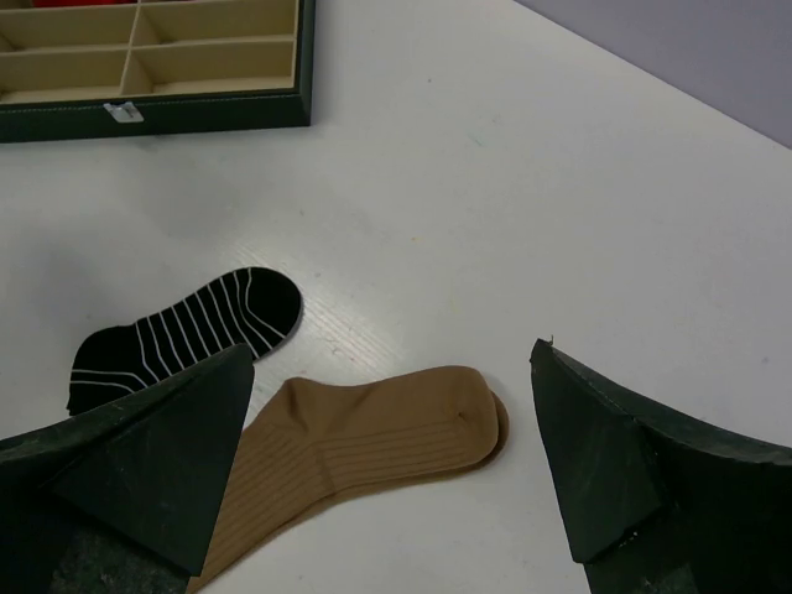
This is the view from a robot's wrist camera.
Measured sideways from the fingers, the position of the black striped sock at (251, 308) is 127 millimetres left.
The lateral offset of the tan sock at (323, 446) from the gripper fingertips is 58 millimetres left.
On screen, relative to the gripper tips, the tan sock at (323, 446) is lower.
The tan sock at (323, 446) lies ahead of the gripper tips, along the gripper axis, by 67 millimetres.
